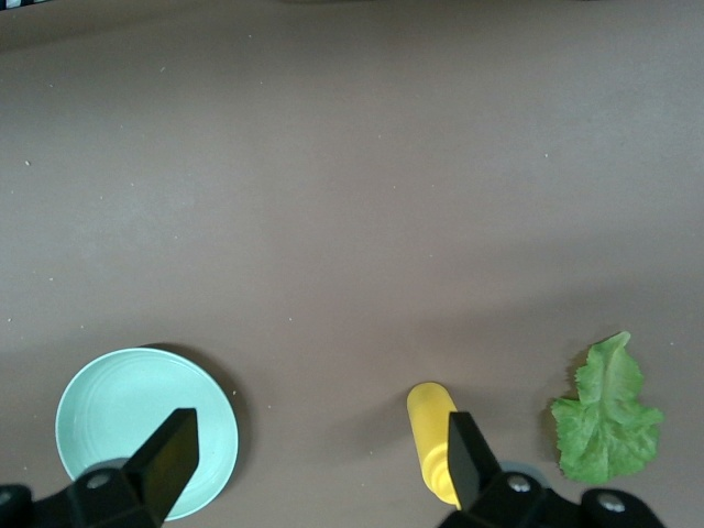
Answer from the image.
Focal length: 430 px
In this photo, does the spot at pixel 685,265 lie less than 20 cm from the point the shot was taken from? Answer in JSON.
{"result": false}
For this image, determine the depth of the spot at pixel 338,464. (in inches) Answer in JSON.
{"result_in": 18.9}
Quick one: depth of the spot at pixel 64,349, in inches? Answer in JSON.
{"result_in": 18.7}
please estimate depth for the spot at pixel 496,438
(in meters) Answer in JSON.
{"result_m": 0.473}
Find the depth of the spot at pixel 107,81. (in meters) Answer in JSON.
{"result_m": 0.440}
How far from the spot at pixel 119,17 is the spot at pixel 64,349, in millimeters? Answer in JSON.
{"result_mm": 362}
